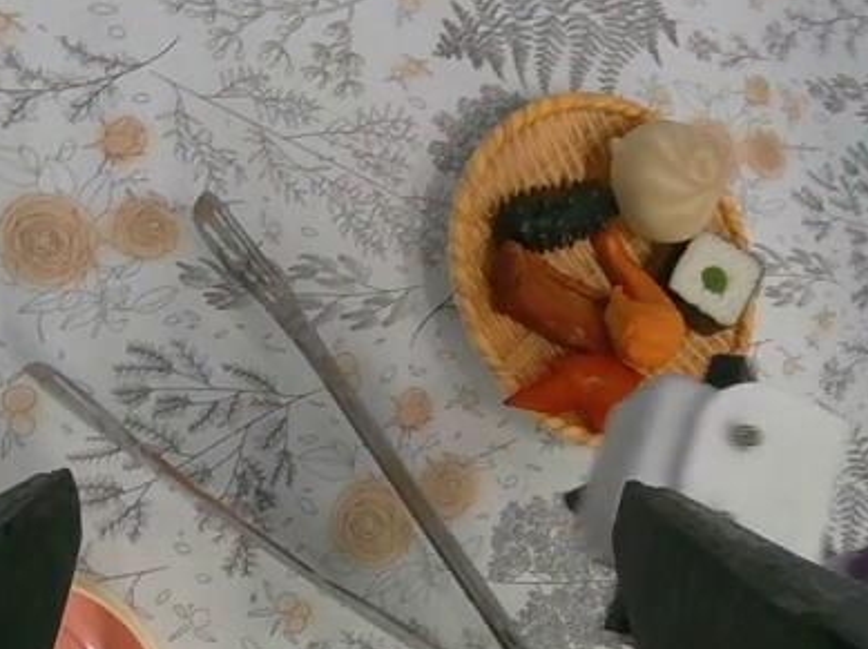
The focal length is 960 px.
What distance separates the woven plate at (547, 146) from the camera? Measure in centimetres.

It's about 46.8 centimeters away.

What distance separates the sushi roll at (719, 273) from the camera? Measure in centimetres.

It's about 47.5 centimeters away.

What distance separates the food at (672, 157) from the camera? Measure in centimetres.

It's about 45.0 centimeters away.

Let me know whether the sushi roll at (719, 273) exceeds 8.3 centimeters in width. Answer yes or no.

No

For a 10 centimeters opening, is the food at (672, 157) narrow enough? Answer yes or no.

Yes

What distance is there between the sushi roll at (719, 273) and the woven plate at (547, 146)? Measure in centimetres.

It's about 10.6 centimeters.

